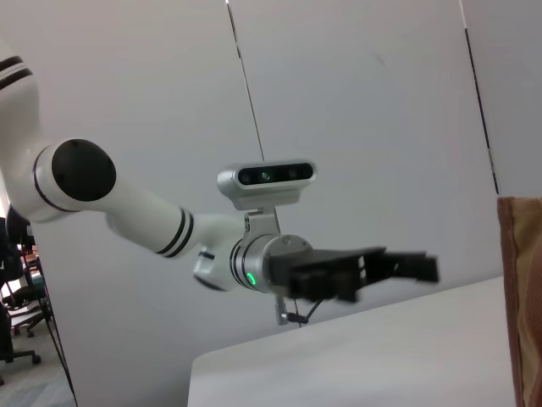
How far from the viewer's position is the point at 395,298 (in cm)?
90.9

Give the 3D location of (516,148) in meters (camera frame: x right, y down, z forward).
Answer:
(0.396, -0.093, 0.857)

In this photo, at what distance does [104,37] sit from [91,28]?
0.083 feet

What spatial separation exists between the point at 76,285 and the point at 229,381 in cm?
33.0

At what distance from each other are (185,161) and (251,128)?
12.5cm

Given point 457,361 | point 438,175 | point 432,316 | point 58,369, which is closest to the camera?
point 457,361

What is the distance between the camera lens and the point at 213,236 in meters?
0.58

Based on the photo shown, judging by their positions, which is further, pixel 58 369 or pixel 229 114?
pixel 58 369

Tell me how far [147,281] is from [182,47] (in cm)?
39.6

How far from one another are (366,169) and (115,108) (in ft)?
1.43

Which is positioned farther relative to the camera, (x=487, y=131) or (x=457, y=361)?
(x=487, y=131)

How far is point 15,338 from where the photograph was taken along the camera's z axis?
14.394 feet

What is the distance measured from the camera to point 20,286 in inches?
170.15

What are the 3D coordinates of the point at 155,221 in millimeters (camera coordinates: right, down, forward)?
(-129, 18, 548)

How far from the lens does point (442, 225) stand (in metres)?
0.91

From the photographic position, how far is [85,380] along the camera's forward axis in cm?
87.0

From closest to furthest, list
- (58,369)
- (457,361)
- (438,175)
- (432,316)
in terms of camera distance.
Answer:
(457,361) < (432,316) < (438,175) < (58,369)

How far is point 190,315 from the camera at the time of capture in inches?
34.74

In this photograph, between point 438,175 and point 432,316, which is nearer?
point 432,316

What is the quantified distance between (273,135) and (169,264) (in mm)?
282

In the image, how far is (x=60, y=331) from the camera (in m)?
0.86

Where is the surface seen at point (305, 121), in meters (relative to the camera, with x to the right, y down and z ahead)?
(0.049, -0.143, 0.882)

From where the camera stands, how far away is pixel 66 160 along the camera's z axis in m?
0.48
